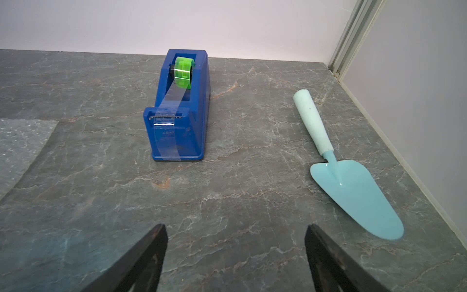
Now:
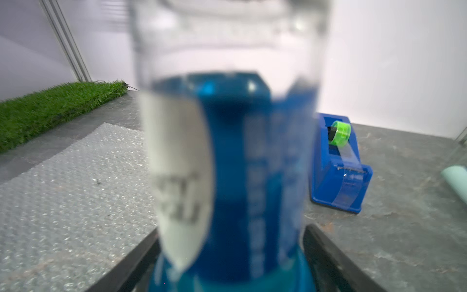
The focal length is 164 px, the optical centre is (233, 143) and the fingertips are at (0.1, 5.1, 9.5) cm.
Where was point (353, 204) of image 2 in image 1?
[183, 153]
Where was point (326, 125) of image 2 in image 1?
[171, 64]
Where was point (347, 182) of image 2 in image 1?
[165, 131]
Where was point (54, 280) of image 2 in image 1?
out of view
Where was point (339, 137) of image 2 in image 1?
[181, 77]
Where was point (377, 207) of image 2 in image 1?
[227, 147]
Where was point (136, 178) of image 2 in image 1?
out of view
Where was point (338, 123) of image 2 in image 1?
[180, 59]
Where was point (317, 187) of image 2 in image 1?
[153, 142]
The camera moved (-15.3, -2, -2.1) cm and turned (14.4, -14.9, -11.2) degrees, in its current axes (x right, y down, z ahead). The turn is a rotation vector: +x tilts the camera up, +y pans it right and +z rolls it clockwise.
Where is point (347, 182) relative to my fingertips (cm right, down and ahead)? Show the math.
Match in image 1: (165, 131)
Lens distortion: small
Corrected for the turn = (165, 131) rotated by (-14.4, 14.9, 11.2) degrees = (210, 164)
Disparity in x = 210 − 347 = -137 px
Pixels from centre = 210 − 233 = -23 px
Depth = (focal length × move right − pixels from centre × move ahead) ÷ disparity = (164 × (-15.3) − (-23) × (-2.1)) ÷ (-137) = (-2509.2 − 48.3) ÷ (-137) = -2557.5 ÷ (-137) = 18.7 cm
Right of the camera ≈ 13.1 cm
Down from the camera ≈ 4.1 cm
Offset = (right, down, depth) − fingertips = (13.1, 4.1, 18.7) − (0.1, 5.1, 9.5) = (13.0, -1.0, 9.2) cm
Between the fingers? no
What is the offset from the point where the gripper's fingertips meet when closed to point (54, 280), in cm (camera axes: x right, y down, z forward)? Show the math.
Match in image 1: out of view, so can't triangulate
Depth by eye ≈ 15.9 cm
Right of the camera ≈ -17.4 cm
Down from the camera ≈ 12.5 cm
Offset = (right, down, depth) − fingertips = (-17.4, 12.5, 15.9) − (0.1, 5.1, 9.5) = (-17.5, 7.4, 6.4) cm
Between the fingers? no
